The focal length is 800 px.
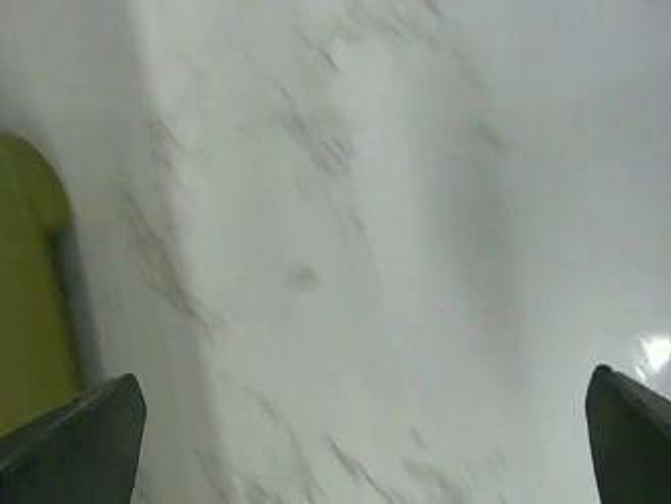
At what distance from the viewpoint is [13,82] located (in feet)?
1.055

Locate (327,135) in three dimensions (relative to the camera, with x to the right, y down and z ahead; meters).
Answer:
(-0.002, -0.035, 0.244)

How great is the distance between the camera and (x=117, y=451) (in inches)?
5.28

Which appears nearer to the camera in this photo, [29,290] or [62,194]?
[29,290]

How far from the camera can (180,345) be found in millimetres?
286

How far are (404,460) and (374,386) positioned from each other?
0.024 meters

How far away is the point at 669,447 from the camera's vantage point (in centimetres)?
10.6

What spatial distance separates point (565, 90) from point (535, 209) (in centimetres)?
3.1

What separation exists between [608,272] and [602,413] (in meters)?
0.069

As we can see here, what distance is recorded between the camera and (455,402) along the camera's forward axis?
0.228 metres

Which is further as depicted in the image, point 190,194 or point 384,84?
point 190,194

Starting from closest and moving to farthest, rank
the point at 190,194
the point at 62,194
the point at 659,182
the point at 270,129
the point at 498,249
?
the point at 659,182
the point at 498,249
the point at 270,129
the point at 190,194
the point at 62,194

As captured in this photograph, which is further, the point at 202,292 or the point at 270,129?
the point at 202,292

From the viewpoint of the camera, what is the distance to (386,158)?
234 millimetres

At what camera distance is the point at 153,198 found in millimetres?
286

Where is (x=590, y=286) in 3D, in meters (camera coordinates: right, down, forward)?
(0.066, 0.009, 0.204)

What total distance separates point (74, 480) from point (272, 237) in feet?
0.490

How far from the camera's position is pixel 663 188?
19.3cm

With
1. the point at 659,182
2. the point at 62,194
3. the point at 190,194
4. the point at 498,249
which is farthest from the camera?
the point at 62,194

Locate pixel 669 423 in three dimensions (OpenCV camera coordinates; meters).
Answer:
(0.049, 0.025, 0.114)

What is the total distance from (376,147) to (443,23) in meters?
0.039

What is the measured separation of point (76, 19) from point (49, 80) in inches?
1.04

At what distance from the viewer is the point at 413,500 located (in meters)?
0.239
